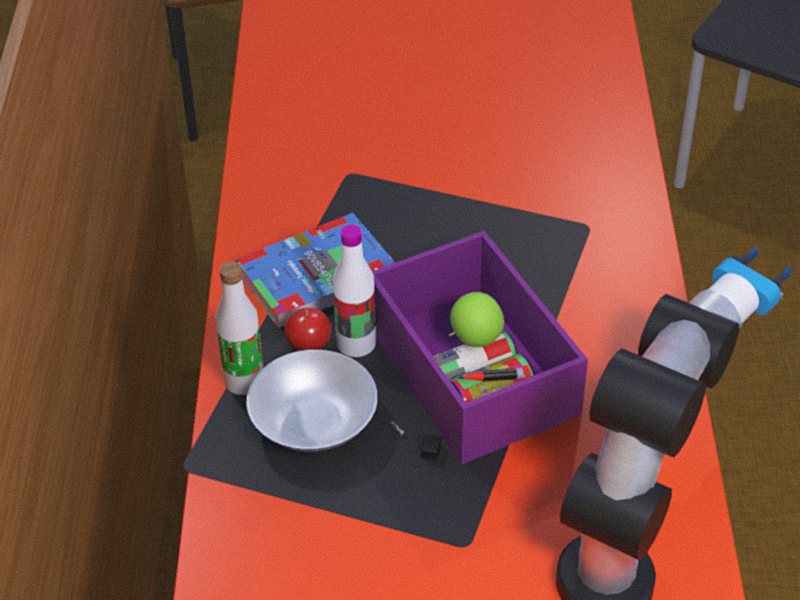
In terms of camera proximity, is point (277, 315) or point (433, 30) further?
point (433, 30)

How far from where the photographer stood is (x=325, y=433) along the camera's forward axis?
222.5 centimetres

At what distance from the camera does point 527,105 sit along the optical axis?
2761 mm

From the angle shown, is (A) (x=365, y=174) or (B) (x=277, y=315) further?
(A) (x=365, y=174)

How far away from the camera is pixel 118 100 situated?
281.9cm

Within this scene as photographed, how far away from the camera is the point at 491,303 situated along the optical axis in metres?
2.232

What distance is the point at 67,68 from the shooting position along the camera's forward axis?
239.6cm

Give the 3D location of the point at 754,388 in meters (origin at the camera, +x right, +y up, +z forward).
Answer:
(0.813, -0.203, 3.531)

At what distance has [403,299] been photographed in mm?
2356

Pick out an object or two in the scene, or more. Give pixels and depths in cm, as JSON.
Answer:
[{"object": "bottle", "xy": [237, 332], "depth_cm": 218.9}]

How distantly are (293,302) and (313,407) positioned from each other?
0.197 m

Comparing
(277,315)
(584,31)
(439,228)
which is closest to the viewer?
(277,315)

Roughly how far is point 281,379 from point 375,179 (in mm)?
496

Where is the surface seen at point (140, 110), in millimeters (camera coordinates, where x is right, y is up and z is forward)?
(-514, 376, 3052)

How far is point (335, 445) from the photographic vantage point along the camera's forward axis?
7.075 ft

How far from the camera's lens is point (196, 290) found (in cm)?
377.5

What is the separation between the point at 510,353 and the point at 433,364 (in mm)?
167

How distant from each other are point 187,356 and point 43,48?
1470mm
